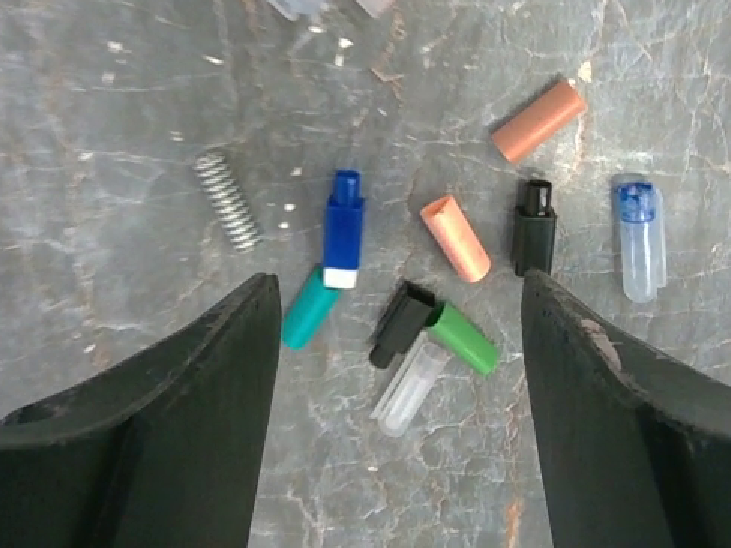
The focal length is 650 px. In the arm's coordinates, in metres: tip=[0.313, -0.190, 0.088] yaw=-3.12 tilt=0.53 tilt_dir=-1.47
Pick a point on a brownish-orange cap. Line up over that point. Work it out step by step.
Brownish-orange cap: at (443, 216)
Where the gripper would land: (412, 176)
Gap right in the image ≈ 0.011 m
Gap up in the image ≈ -0.011 m
Image right, in the arm's axes = (cos(yaw), sin(yaw)) = (cos(-3.12), sin(-3.12)) = (-1.000, -0.022)
Image up, in the arm's axes = (-sin(yaw), cos(yaw)) = (0.022, -1.000)
Move = gap right · image right + gap up · image up = 0.011 · (-1.000, -0.022) + (-0.011) · (0.022, -1.000) = (-0.011, 0.011) m
Goal = tip + move = (0.313, -0.190) + (-0.011, 0.011) = (0.302, -0.179) m
Distance to move = √((-0.011)² + 0.011²) = 0.016 m
Lined up already (within 0.02 m)? 0.016 < 0.02, so yes
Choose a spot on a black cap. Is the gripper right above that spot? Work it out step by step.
Black cap: at (409, 311)
Where the gripper would land: (412, 176)
Gap right in the image ≈ -0.001 m
Gap up in the image ≈ -0.047 m
Image right, in the arm's axes = (cos(yaw), sin(yaw)) = (cos(-3.12), sin(-3.12)) = (-1.000, -0.022)
Image up, in the arm's axes = (-sin(yaw), cos(yaw)) = (0.022, -1.000)
Move = gap right · image right + gap up · image up = -0.001 · (-1.000, -0.022) + (-0.047) · (0.022, -1.000) = (0.000, 0.047) m
Goal = tip + move = (0.313, -0.190) + (0.000, 0.047) = (0.313, -0.143) m
Distance to move = √(0.000² + 0.047²) = 0.047 m
Lined up (within 0.02 m)? 0.047 ≥ 0.02, so no
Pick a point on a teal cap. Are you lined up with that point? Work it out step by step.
Teal cap: at (306, 314)
Where the gripper would land: (412, 176)
Gap right in the image ≈ -0.038 m
Gap up in the image ≈ -0.049 m
Image right, in the arm's axes = (cos(yaw), sin(yaw)) = (cos(-3.12), sin(-3.12)) = (-1.000, -0.022)
Image up, in the arm's axes = (-sin(yaw), cos(yaw)) = (0.022, -1.000)
Move = gap right · image right + gap up · image up = -0.038 · (-1.000, -0.022) + (-0.049) · (0.022, -1.000) = (0.037, 0.050) m
Goal = tip + move = (0.313, -0.190) + (0.037, 0.050) = (0.350, -0.140) m
Distance to move = √(0.037² + 0.050²) = 0.062 m
Lined up (within 0.02 m)? 0.062 ≥ 0.02, so no
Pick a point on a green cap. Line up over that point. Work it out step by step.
Green cap: at (452, 329)
Where the gripper would land: (412, 176)
Gap right in the image ≈ 0.015 m
Gap up in the image ≈ -0.055 m
Image right, in the arm's axes = (cos(yaw), sin(yaw)) = (cos(-3.12), sin(-3.12)) = (-1.000, -0.022)
Image up, in the arm's axes = (-sin(yaw), cos(yaw)) = (0.022, -1.000)
Move = gap right · image right + gap up · image up = 0.015 · (-1.000, -0.022) + (-0.055) · (0.022, -1.000) = (-0.016, 0.055) m
Goal = tip + move = (0.313, -0.190) + (-0.016, 0.055) = (0.297, -0.135) m
Distance to move = √((-0.016)² + 0.055²) = 0.057 m
Lined up already (within 0.02 m)? 0.057 ≥ 0.02, so no
